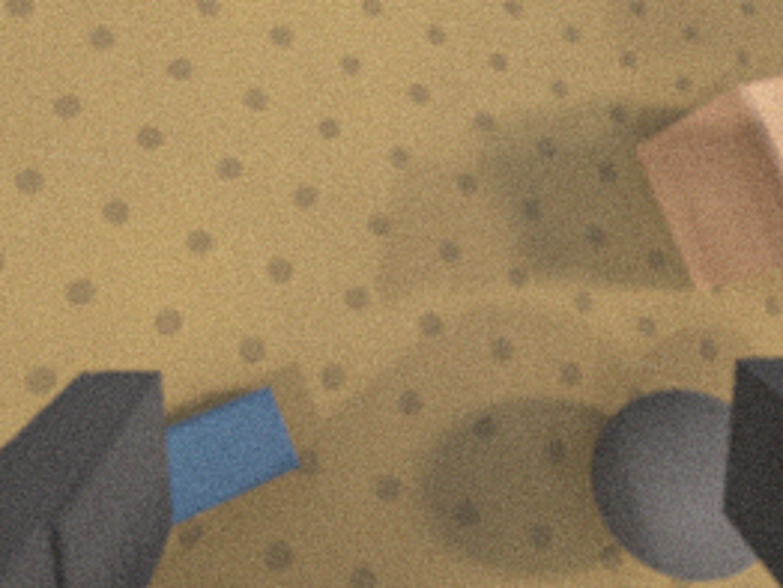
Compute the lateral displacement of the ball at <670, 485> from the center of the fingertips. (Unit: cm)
5.4 cm to the right.
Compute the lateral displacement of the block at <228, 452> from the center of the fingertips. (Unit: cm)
4.1 cm to the left.
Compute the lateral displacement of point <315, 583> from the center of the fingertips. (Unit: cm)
2.3 cm to the left.
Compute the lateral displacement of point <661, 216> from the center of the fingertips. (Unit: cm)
7.7 cm to the right.
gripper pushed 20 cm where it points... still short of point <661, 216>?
No.
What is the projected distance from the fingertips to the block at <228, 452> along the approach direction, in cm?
5.8 cm.
